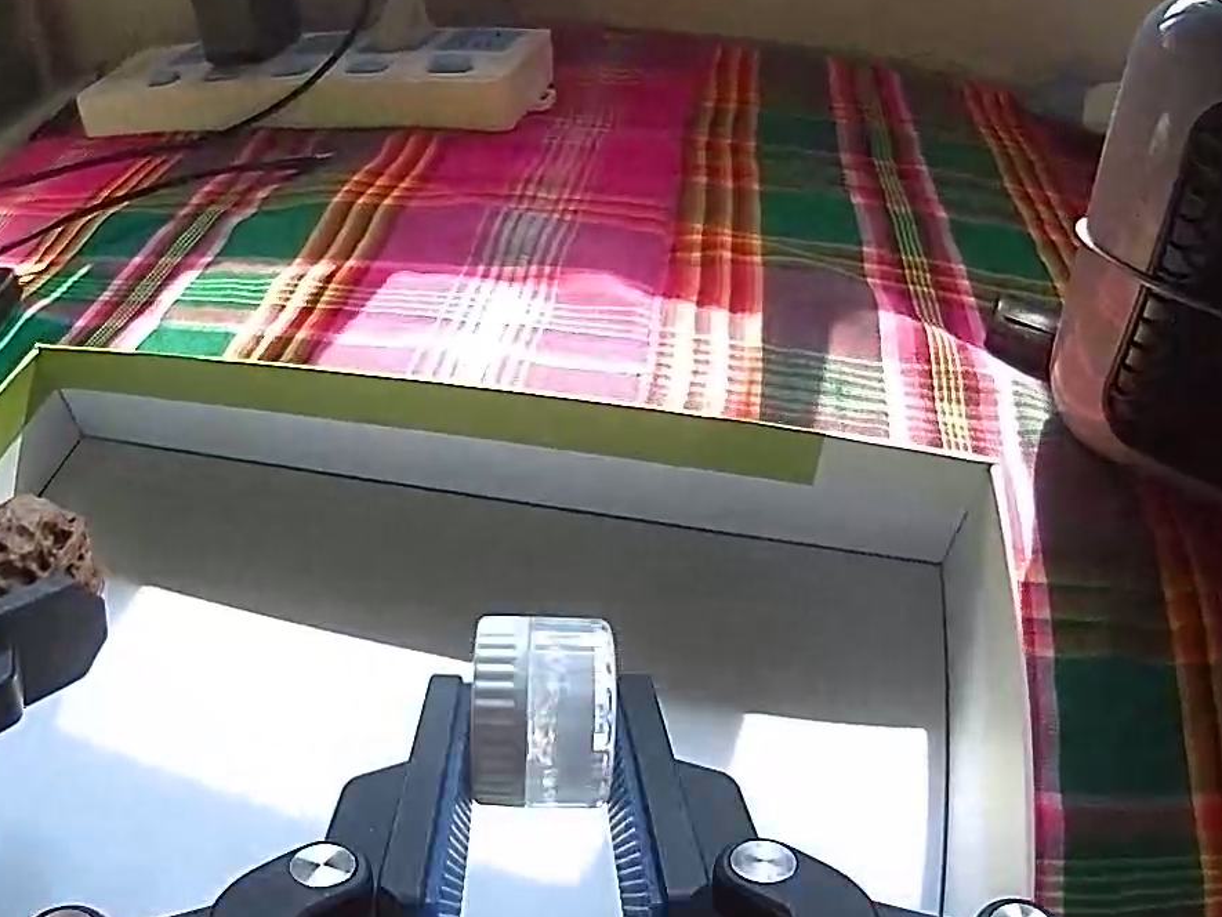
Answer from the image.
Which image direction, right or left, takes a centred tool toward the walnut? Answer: left
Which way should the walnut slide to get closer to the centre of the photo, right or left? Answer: right
